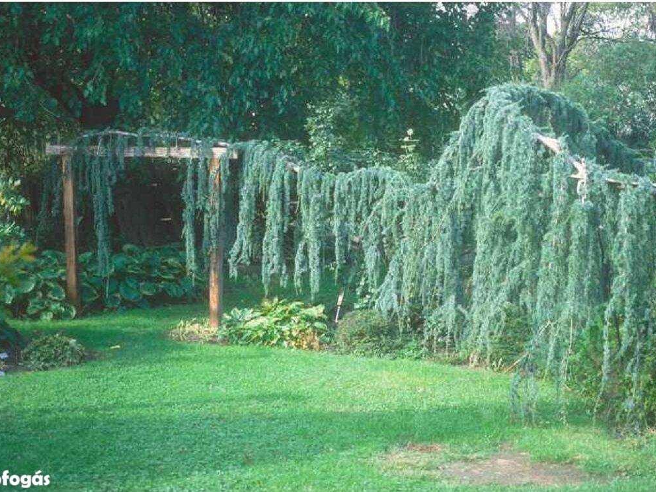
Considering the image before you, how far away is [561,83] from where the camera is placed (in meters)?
29.9

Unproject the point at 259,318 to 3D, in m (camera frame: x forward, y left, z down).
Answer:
(12.30, 0.88, 0.93)

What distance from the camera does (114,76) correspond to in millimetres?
14516

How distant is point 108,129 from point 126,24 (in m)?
1.51

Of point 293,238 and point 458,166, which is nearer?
point 458,166

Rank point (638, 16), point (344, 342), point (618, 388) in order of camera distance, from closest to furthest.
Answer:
point (618, 388) → point (344, 342) → point (638, 16)

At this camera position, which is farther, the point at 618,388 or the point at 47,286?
the point at 47,286

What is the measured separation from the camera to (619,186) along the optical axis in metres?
7.61

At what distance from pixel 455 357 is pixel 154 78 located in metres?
6.67

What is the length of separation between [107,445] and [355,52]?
8.49 meters

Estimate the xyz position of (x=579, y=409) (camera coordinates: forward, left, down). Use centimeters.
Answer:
(874, -231, 150)

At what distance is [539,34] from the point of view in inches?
1233

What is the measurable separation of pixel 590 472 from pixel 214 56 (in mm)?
9457

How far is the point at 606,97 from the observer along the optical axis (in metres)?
20.5

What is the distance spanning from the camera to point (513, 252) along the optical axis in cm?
799

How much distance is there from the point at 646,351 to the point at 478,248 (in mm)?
1658

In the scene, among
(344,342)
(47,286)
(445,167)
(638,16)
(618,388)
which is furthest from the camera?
(638,16)

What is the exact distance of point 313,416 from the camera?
8.24 metres

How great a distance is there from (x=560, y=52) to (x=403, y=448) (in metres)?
25.5

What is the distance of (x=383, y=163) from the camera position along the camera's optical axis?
42.9 feet

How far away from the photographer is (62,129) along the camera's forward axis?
50.9ft

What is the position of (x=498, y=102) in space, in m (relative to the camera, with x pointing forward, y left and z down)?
(8.59, -1.54, -1.29)

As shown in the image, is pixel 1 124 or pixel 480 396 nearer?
pixel 480 396
